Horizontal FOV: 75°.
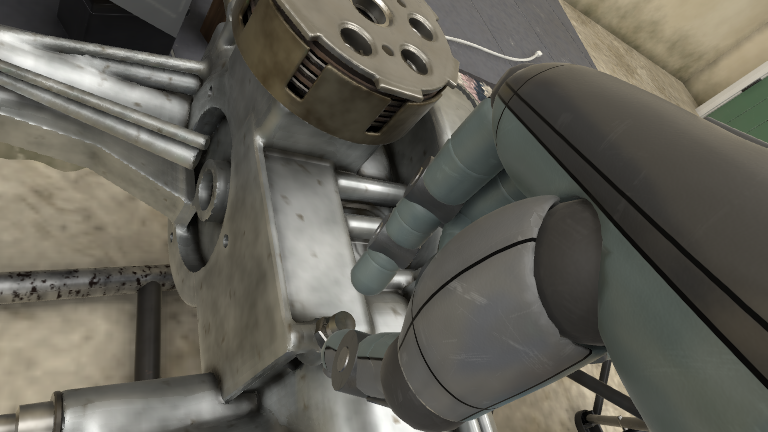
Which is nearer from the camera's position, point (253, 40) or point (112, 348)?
point (253, 40)

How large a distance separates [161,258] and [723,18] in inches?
113.41

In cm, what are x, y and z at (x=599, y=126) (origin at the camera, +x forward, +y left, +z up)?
(9.4, -4.0, 1.7)

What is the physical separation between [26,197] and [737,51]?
10.388ft

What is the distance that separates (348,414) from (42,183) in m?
0.44

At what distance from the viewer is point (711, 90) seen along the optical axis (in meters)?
2.69

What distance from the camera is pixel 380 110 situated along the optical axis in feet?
0.77

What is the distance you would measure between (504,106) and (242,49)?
0.15 meters

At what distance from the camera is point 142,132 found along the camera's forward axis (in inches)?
11.93

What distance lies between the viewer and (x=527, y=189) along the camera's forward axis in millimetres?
113

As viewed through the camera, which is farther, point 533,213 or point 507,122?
point 507,122

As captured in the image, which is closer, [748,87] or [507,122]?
[507,122]

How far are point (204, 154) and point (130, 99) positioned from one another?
58mm

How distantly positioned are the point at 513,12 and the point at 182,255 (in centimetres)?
158.4

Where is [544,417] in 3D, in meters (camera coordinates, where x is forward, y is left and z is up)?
(0.742, -0.236, -0.297)

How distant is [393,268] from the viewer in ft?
0.67

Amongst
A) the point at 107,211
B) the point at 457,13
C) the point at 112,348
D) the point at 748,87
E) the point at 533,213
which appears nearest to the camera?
the point at 533,213

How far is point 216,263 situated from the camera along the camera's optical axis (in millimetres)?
279

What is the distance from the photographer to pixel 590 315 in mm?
83

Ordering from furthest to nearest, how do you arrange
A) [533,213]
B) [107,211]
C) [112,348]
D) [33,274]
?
[107,211] > [112,348] > [33,274] > [533,213]

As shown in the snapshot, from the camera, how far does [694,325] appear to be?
62 mm

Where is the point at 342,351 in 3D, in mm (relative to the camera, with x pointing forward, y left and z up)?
(166, 14, -45)

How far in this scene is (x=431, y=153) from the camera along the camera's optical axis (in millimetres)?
308
